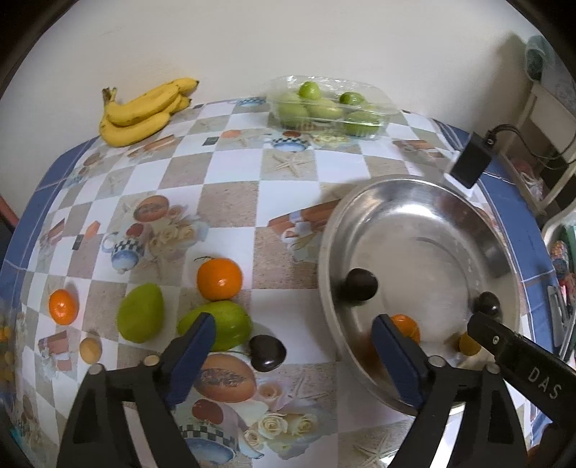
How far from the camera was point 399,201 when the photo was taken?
214mm

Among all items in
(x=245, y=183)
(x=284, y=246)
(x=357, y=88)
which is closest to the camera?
(x=284, y=246)

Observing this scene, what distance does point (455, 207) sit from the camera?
20.3 centimetres

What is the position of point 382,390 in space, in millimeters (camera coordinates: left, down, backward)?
(-59, 89, -116)

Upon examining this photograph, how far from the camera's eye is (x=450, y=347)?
0.155 metres

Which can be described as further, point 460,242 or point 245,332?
point 460,242

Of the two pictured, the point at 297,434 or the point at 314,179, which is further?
the point at 314,179

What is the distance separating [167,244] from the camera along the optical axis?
0.198m

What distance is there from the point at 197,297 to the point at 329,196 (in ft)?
0.543

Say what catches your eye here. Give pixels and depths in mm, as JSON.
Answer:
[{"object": "bench", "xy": [230, 202], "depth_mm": 222}]

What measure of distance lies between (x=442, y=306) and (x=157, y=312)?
0.254 metres

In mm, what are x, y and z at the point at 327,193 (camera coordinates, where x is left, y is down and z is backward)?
(-38, -65, -230)

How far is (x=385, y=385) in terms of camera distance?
0.413 feet

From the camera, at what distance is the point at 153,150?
0.273 m

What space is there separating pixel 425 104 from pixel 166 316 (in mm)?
580

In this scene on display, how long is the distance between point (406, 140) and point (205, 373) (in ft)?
1.352

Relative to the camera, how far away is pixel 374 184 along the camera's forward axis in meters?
0.197

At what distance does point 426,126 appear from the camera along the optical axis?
13.12 inches
